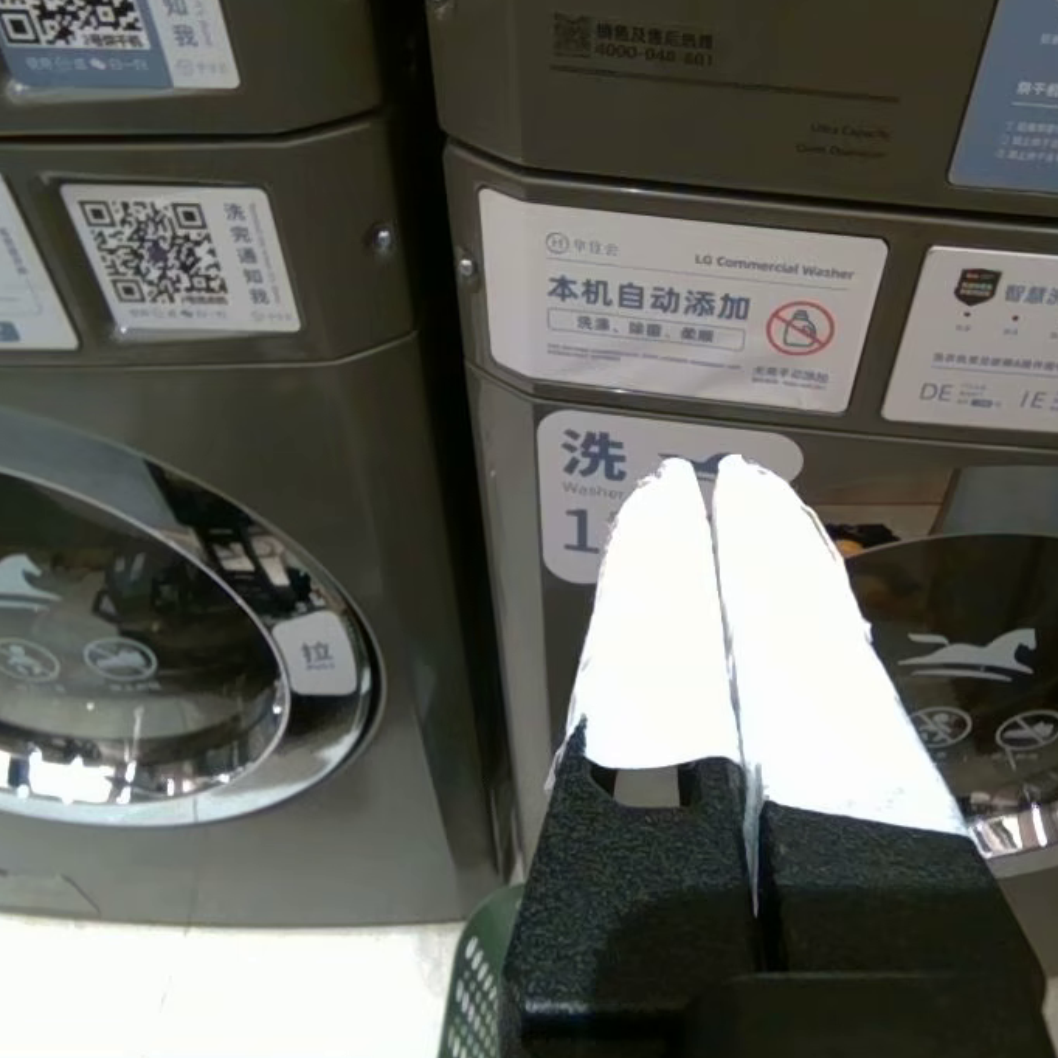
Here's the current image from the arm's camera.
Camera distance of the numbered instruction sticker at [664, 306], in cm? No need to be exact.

50

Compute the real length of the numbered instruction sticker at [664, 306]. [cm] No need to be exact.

19

